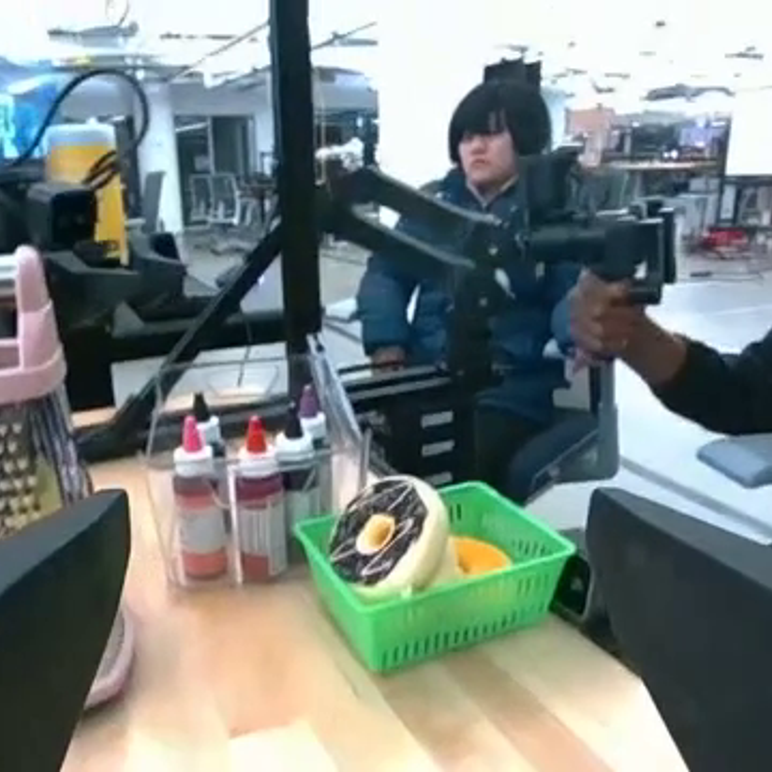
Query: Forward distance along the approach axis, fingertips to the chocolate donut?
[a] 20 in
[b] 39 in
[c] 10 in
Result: [c] 10 in
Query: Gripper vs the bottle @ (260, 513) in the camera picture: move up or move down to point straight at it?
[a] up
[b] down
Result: [b] down
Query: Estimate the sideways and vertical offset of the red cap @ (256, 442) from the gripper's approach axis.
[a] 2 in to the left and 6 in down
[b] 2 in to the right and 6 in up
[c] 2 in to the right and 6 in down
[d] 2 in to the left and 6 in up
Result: [a] 2 in to the left and 6 in down
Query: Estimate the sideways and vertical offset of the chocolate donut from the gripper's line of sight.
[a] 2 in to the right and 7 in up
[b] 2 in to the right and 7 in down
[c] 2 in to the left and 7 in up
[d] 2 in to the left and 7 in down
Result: [b] 2 in to the right and 7 in down
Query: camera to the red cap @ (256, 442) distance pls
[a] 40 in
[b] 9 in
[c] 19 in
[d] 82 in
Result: [c] 19 in
